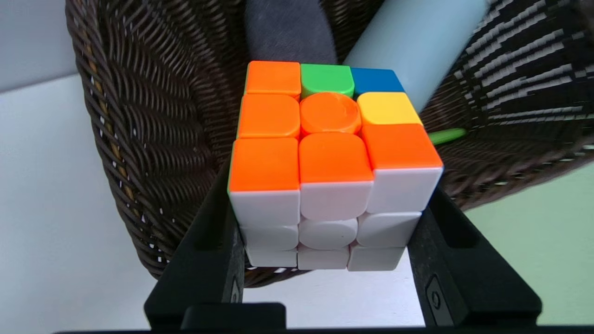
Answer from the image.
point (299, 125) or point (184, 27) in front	point (299, 125)
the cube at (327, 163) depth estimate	80 mm
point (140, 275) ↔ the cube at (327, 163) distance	225 mm
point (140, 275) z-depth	238 mm
